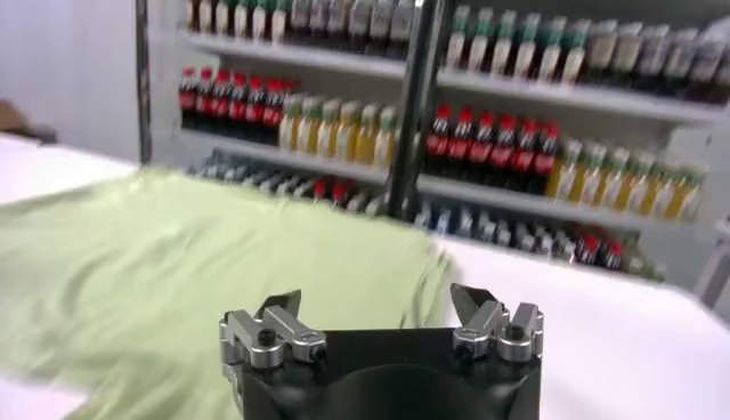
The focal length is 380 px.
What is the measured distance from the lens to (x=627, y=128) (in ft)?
3.879

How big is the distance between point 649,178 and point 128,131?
2421 millimetres

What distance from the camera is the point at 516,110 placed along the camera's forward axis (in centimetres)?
120.4

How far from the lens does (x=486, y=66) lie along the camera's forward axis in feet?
3.545

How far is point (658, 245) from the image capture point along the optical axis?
1277 mm

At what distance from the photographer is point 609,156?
1.055 meters

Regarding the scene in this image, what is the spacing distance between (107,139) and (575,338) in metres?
2.528

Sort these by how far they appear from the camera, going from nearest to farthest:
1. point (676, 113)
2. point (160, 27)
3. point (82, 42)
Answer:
point (676, 113) → point (160, 27) → point (82, 42)

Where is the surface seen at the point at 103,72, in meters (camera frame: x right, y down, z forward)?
(-1.424, -0.759, 2.006)

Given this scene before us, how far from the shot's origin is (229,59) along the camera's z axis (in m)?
1.347

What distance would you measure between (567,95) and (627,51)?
0.632ft

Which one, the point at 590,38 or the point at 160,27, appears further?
the point at 160,27

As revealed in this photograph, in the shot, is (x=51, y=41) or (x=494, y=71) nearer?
(x=494, y=71)

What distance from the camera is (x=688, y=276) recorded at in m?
1.324

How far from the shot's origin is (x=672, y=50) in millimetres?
1004

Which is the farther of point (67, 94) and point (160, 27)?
point (67, 94)

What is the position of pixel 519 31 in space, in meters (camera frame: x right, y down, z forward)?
(0.418, -0.509, 1.045)

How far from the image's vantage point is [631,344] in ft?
1.192

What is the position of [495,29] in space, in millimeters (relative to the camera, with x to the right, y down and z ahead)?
(351, -514, 1044)

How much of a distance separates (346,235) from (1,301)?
31.5cm

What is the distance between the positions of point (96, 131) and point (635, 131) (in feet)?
8.506

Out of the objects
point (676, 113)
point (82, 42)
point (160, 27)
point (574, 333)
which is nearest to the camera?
point (574, 333)

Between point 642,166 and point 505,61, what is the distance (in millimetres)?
471
